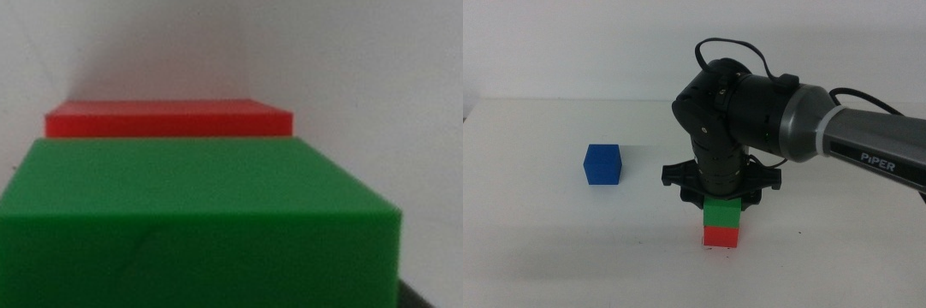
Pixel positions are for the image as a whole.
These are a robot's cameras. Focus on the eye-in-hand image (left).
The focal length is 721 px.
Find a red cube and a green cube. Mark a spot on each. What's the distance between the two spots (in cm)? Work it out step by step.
Red cube: pixel (168, 120), depth ~ 17.7 cm
Green cube: pixel (195, 281), depth ~ 9.7 cm
Offset across the image ~ 2.2 cm
Depth offset = 17.7 - 9.7 = 8.0 cm
Total distance = sqrt(offset across the image**2 + depth offset**2) = sqrt(2.2**2 + 8.0**2) = 8.3 cm
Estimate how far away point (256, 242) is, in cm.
9.7
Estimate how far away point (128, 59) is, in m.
0.191
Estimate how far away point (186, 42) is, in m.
0.191
